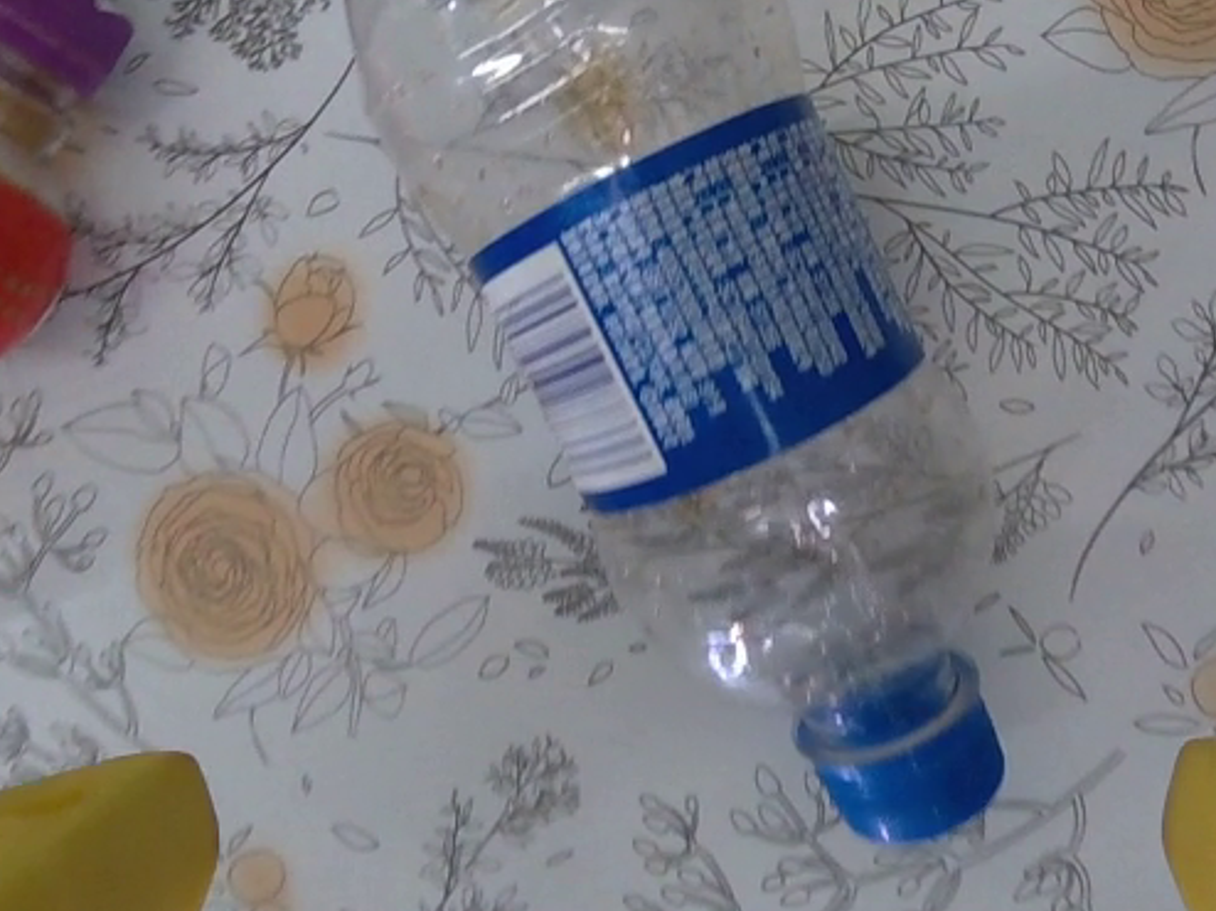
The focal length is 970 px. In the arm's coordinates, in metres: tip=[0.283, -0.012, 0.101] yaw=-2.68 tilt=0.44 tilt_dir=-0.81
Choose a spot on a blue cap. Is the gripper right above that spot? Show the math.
Blue cap: pixel (902, 744)
Spot straight below the gripper: (730, 670)
Gap right in the image ≈ 0.025 m
Gap up in the image ≈ -0.015 m
Image right, in the arm's axes = (cos(yaw), sin(yaw)) = (cos(-2.68), sin(-2.68)) = (-0.895, -0.445)
Image up, in the arm's axes = (-sin(yaw), cos(yaw)) = (0.445, -0.895)
Move = gap right · image right + gap up · image up = 0.025 · (-0.895, -0.445) + (-0.015) · (0.445, -0.895) = (-0.029, 0.002) m
Goal = tip + move = (0.283, -0.012) + (-0.029, 0.002) = (0.254, -0.010) m
Distance to move = √((-0.029)² + 0.002²) = 0.029 m
Lined up (within 0.02 m)? 0.029 ≥ 0.02, so no
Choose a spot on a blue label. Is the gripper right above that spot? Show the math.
Blue label: pixel (712, 331)
Spot straight below the gripper: (730, 670)
Gap right in the image ≈ 0.000 m
Gap up in the image ≈ 0.047 m
Image right, in the arm's axes = (cos(yaw), sin(yaw)) = (cos(-2.68), sin(-2.68)) = (-0.895, -0.445)
Image up, in the arm's axes = (-sin(yaw), cos(yaw)) = (0.445, -0.895)
Move = gap right · image right + gap up · image up = 0.000 · (-0.895, -0.445) + 0.047 · (0.445, -0.895) = (0.021, -0.042) m
Goal = tip + move = (0.283, -0.012) + (0.021, -0.042) = (0.304, -0.054) m
Distance to move = √(0.021² + (-0.042)²) = 0.047 m
Lined up (within 0.02 m)? 0.047 ≥ 0.02, so no
